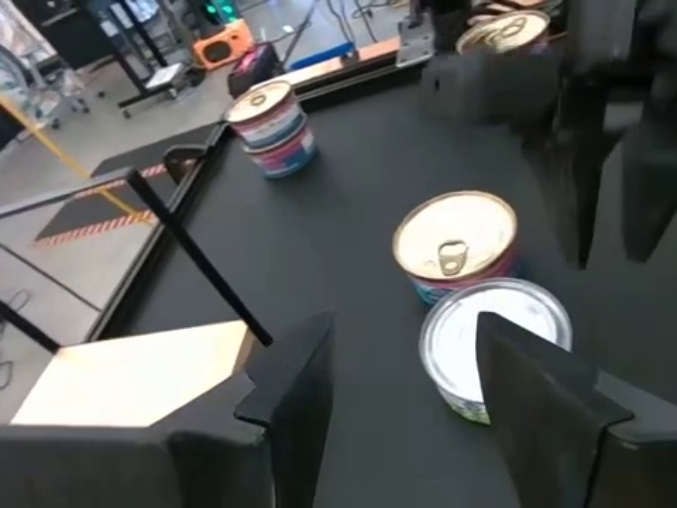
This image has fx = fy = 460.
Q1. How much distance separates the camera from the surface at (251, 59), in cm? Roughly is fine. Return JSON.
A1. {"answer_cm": 261}

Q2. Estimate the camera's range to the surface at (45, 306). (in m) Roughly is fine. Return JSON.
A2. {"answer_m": 2.42}

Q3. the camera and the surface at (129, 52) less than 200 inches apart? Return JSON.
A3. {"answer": true}

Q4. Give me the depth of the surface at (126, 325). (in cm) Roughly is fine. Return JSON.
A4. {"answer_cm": 48}

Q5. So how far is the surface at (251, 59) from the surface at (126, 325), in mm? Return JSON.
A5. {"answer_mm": 2444}

